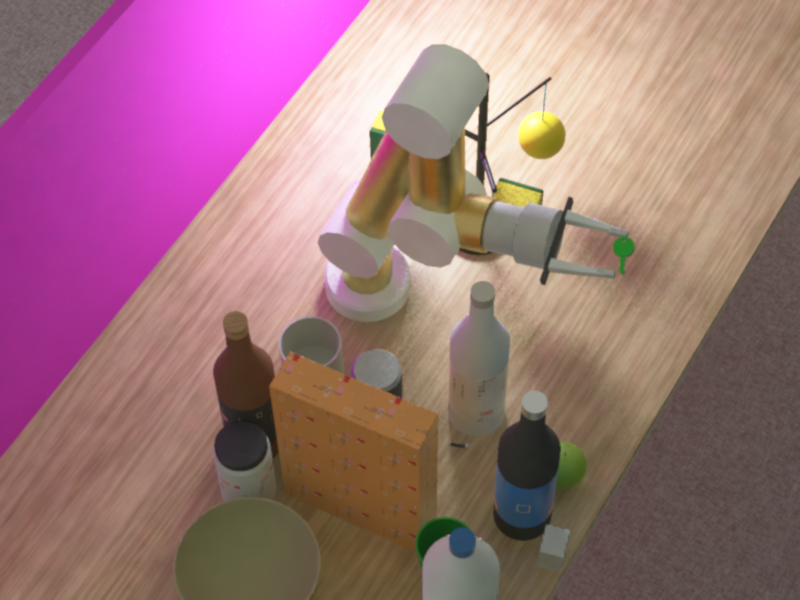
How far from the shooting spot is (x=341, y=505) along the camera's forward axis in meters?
2.270

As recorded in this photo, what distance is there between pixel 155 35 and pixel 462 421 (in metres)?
0.639

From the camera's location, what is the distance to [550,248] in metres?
2.157

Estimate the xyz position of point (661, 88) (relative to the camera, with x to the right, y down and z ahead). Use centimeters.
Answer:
(39.6, -32.0, 268.5)

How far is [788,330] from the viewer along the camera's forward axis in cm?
322.7

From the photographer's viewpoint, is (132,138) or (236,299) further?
(236,299)

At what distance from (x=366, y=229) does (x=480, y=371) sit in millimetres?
246

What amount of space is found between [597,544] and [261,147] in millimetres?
916

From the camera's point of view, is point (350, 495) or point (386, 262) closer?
point (350, 495)

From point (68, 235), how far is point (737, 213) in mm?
960

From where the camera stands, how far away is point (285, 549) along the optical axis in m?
2.267

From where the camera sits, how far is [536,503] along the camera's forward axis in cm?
219.9

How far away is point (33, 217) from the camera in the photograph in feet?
7.055

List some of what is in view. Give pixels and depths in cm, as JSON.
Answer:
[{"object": "key", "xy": [623, 250], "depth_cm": 213.9}]

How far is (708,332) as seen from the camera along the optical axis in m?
2.463

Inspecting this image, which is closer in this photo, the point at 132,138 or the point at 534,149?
the point at 132,138

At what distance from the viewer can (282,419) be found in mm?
2142

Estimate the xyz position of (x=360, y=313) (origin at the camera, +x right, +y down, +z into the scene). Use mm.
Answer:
(-54, 19, 2447)
